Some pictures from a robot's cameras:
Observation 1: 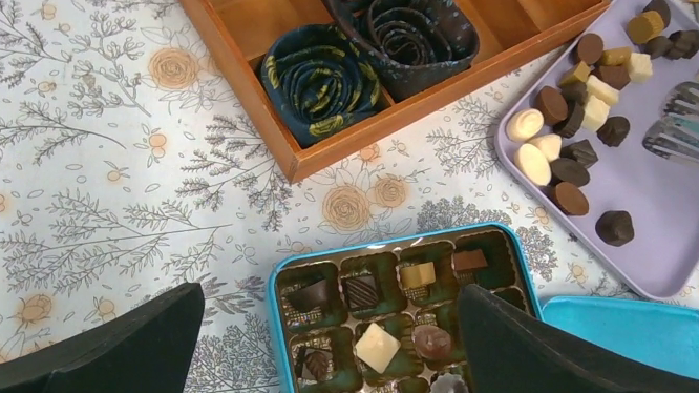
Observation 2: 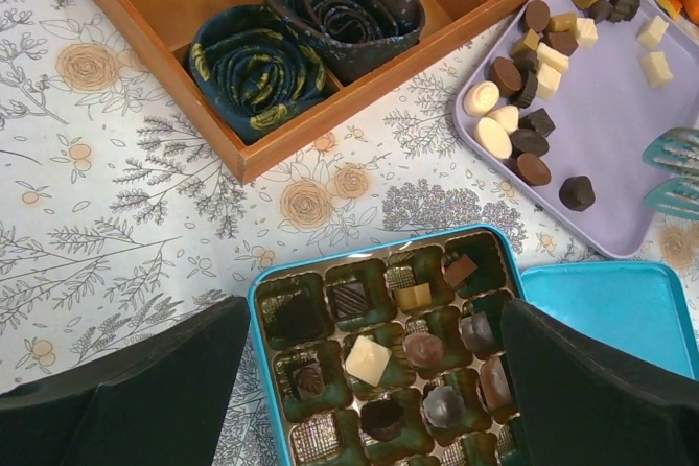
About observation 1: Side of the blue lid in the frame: right.
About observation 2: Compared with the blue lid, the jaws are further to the left in the image.
